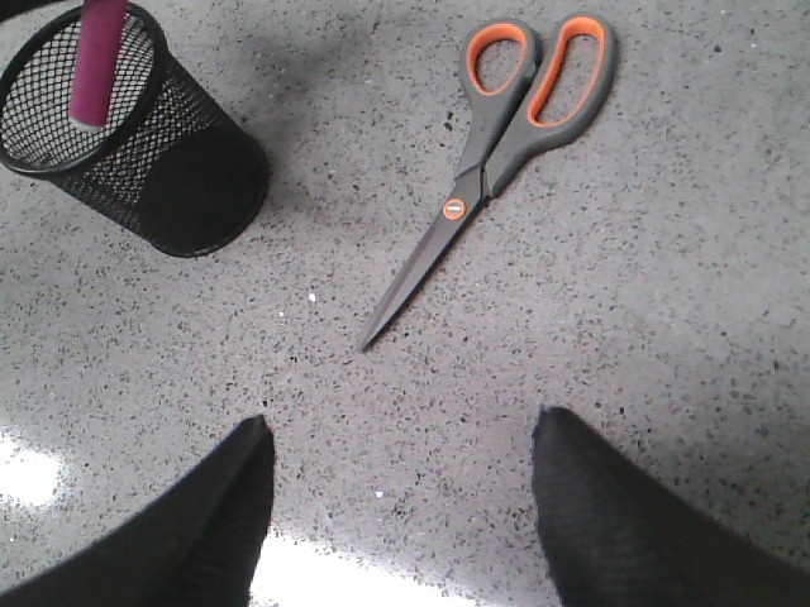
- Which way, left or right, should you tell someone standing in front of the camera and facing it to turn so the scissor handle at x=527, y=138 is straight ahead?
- left
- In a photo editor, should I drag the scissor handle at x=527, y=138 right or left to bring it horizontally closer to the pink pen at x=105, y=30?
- left
